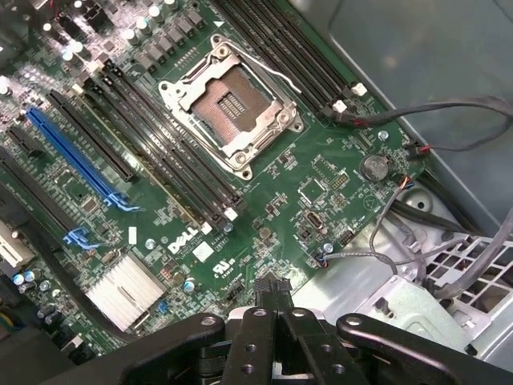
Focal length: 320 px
Moving the green board at (307, 172) over to the processor socket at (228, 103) requires a horizontal shift in the frame to the left.
Relative to the motherboard at (177, 160), the green board at (307, 172) is on the right in the image.
The silver heatsink, as compared with the processor socket, is found further to the left in the image.
Along the image's vertical axis, the green board at (307, 172) is displaced from the silver heatsink in this direction: up.
Vertical direction in the photo, the processor socket to the silver heatsink: down.
In this shot, the vertical image direction of the motherboard at (177, 160) with respect to the silver heatsink is up.
